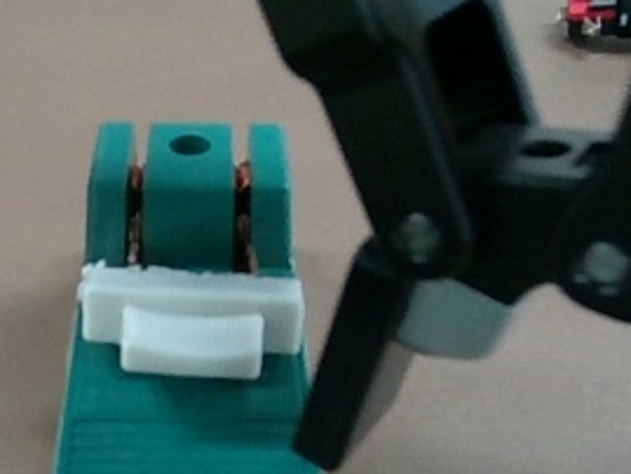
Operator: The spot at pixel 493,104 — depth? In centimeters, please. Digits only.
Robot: 13.6
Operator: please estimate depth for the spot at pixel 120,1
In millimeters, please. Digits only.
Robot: 389
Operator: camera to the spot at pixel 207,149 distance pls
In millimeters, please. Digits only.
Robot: 195
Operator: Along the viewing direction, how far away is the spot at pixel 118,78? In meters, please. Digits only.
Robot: 0.326
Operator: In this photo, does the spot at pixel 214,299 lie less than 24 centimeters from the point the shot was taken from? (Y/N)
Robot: Y
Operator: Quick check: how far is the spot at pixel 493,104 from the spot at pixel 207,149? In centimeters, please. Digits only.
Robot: 7.6
